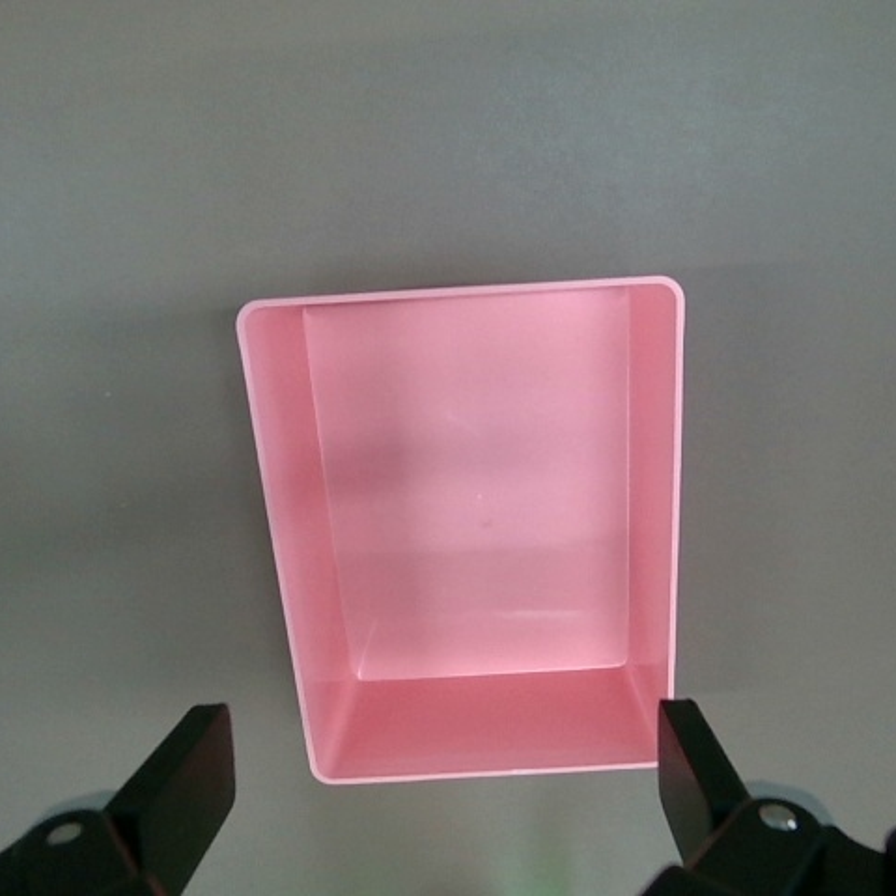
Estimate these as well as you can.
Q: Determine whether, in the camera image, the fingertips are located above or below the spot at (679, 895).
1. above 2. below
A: 1
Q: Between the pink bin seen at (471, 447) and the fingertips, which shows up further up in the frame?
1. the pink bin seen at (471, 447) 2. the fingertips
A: 1
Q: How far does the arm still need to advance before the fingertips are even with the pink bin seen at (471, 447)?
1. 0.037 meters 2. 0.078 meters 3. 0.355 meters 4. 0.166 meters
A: 3
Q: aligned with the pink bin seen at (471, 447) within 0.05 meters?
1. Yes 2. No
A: 1
